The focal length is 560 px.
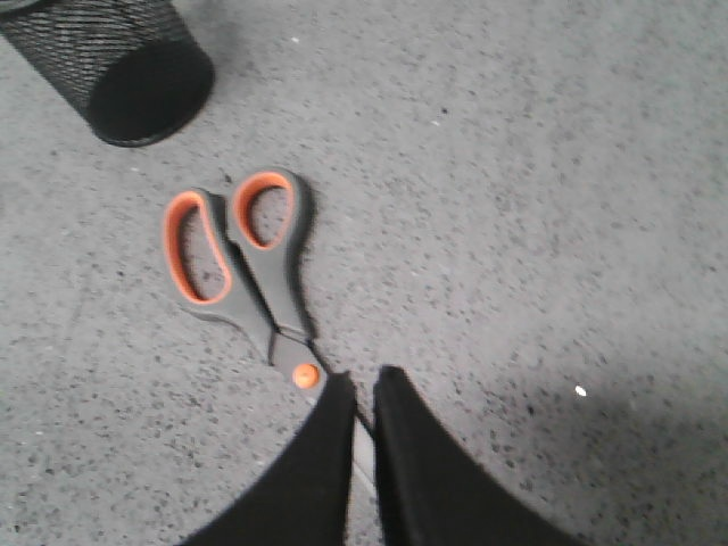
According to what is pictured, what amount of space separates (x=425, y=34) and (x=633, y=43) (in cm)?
10.6

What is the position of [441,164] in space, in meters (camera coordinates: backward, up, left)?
(-0.268, 0.047, -0.036)

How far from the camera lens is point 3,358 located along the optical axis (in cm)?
27.5

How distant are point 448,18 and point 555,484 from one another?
0.25 metres

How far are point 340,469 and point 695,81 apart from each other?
10.19 inches

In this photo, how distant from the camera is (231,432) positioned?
0.23m

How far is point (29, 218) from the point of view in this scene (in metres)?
0.32

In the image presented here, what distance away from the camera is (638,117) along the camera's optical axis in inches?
10.05

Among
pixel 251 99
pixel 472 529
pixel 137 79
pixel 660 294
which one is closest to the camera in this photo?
pixel 472 529

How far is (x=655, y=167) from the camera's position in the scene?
0.792 ft

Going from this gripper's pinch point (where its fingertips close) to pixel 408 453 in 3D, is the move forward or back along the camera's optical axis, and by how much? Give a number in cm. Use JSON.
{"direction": "back", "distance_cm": 3.4}

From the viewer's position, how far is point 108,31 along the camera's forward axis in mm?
270

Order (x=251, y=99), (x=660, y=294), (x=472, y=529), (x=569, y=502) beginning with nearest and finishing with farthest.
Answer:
(x=472, y=529)
(x=569, y=502)
(x=660, y=294)
(x=251, y=99)

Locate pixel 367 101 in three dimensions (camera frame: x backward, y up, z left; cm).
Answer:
(-29.9, 8.6, 0.0)

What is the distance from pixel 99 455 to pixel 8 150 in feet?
0.71

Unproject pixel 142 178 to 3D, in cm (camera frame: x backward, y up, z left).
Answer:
(-31.1, 4.6, 12.5)

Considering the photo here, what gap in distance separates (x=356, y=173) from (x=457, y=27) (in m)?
0.11

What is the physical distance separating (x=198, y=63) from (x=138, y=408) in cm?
19.4

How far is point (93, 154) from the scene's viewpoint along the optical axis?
32.9 cm

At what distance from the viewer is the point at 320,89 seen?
31.2 centimetres

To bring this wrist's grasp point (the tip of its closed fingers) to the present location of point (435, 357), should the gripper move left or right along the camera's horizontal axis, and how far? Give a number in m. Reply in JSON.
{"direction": "right", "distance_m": 0.026}

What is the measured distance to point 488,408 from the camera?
0.21 metres

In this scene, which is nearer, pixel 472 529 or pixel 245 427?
pixel 472 529

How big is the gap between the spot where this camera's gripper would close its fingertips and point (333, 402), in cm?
1.9

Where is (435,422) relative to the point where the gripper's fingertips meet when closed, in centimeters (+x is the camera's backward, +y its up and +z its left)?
(2.7, 0.6, -1.0)

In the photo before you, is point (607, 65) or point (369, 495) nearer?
point (369, 495)
